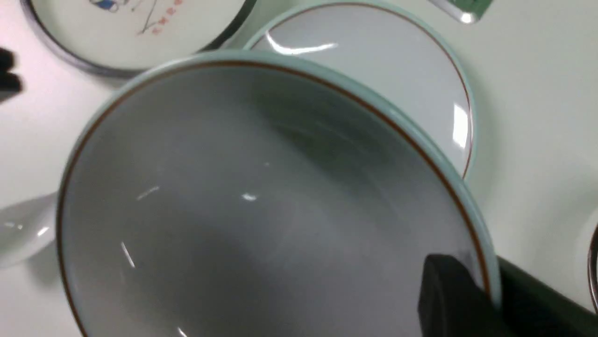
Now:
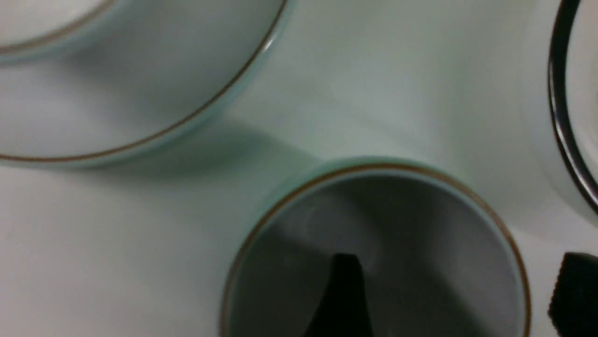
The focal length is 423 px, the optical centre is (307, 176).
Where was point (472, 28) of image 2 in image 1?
[545, 222]
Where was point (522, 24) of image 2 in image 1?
[574, 224]
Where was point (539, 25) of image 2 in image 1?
[584, 226]
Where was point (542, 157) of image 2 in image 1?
[584, 303]
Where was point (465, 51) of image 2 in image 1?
[540, 234]
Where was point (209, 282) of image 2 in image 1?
out of view
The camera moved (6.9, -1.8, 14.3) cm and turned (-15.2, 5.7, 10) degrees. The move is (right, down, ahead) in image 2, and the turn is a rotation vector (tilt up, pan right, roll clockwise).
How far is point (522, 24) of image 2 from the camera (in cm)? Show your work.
In image 1: (574, 224)
Lens distortion: small
With the camera's turn undone = (574, 224) rotated by (15.2, -5.7, -10) degrees = (517, 70)
Shift in y = 70 - 24 = 46 px
Pixels from centre = 70 - 176 = -106 px
Depth = (focal length * move down - pixels from centre * move ahead) / shift = (423 * (-1.8) - (-106) * 14.3) / 46 = (-761.4 - (-1515.8)) / 46 = 754.4 / 46 = 16.4 cm
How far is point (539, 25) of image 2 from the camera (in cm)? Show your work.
In image 1: (584, 226)
Lens distortion: small
With the camera's turn undone = (584, 226) rotated by (15.2, -5.7, -10) degrees = (526, 70)
Shift in y = 70 - 25 = 45 px
Pixels from centre = 70 - 176 = -106 px
Depth = (focal length * move down - pixels from centre * move ahead) / shift = (423 * (-1.8) - (-106) * 14.3) / 45 = (-761.4 - (-1515.8)) / 45 = 754.4 / 45 = 16.8 cm
